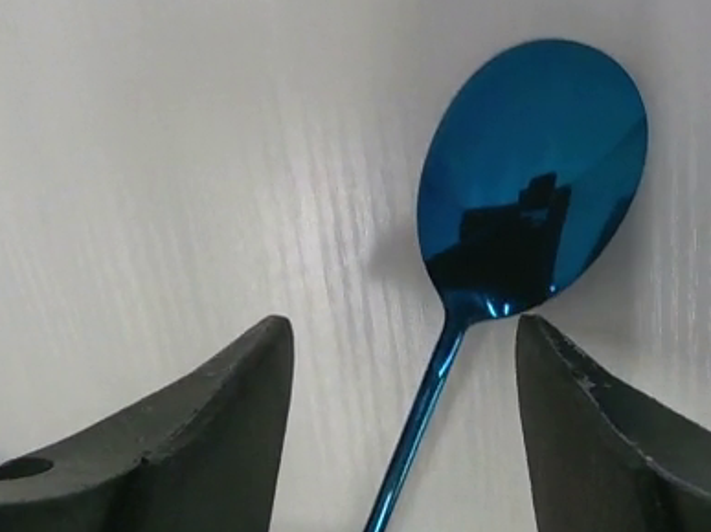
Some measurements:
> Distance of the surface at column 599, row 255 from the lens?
~140 millimeters
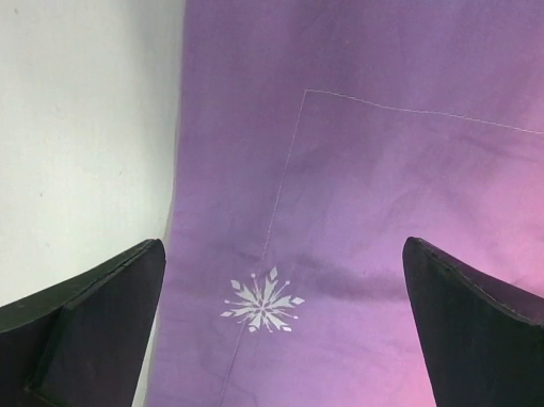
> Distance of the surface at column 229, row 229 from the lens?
~198 millimeters
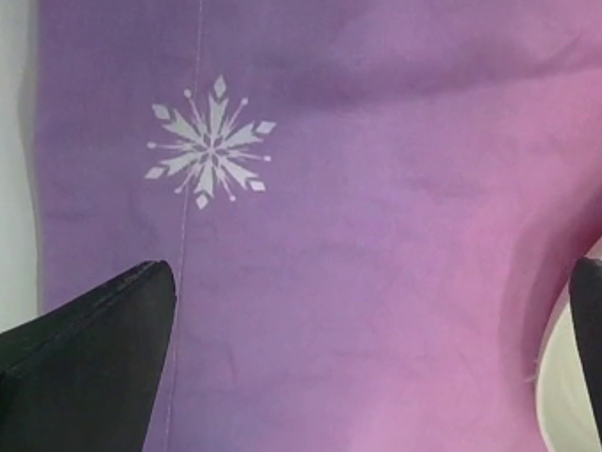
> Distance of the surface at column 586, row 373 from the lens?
~135 millimeters
